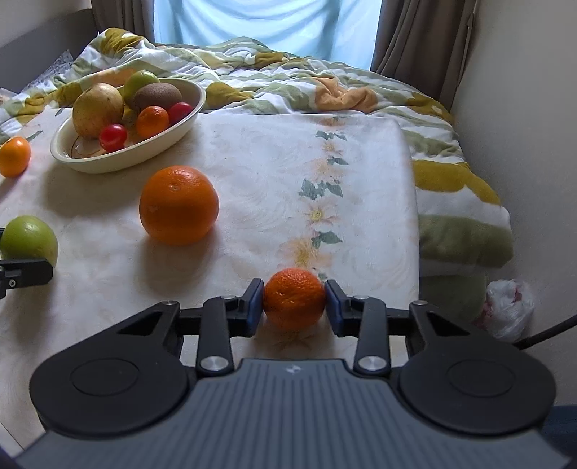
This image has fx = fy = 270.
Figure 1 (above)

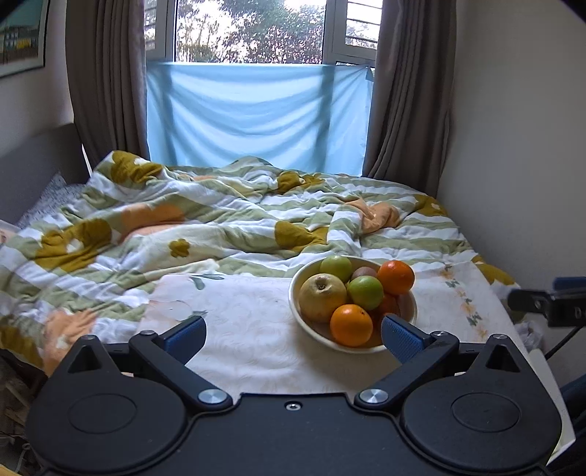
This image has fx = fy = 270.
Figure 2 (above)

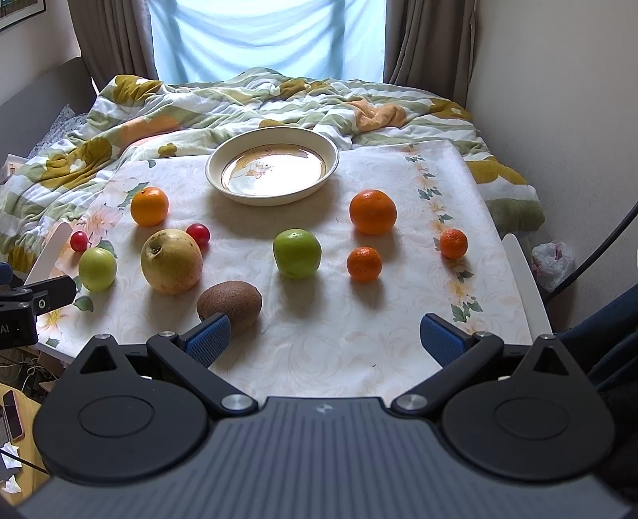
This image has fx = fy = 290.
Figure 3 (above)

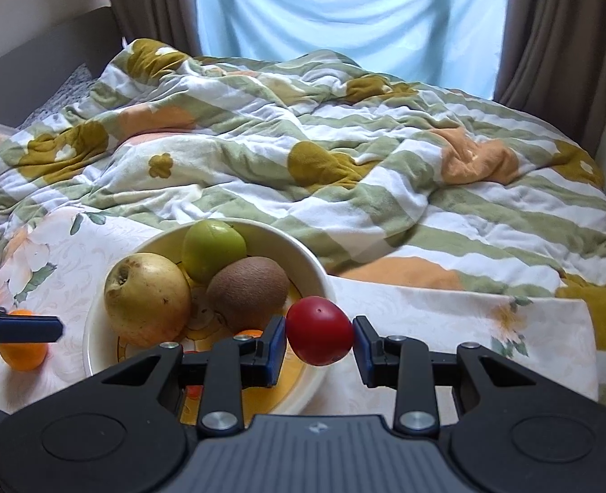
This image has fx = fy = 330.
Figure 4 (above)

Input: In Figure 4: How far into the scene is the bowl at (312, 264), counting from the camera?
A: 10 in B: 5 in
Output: A
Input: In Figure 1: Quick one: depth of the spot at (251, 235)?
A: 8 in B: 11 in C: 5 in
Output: A
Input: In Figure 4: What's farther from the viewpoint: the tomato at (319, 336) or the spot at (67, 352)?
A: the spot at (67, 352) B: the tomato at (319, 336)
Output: A
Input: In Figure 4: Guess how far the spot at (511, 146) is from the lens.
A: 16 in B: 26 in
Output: B
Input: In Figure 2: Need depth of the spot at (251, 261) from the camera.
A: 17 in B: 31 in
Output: B
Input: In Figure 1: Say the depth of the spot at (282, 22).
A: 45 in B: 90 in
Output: A
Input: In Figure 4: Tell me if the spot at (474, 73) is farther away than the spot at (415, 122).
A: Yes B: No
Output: A
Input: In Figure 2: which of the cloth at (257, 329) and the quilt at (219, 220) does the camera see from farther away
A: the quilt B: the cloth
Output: A
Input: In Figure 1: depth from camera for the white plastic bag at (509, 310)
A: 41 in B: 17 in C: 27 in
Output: B
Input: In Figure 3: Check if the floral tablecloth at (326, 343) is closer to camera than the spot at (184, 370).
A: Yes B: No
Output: B
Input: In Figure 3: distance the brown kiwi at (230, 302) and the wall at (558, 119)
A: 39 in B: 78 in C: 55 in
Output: A
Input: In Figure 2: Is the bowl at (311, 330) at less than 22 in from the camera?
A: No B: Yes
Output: B
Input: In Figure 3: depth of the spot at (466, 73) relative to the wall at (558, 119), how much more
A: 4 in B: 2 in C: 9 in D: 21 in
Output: D
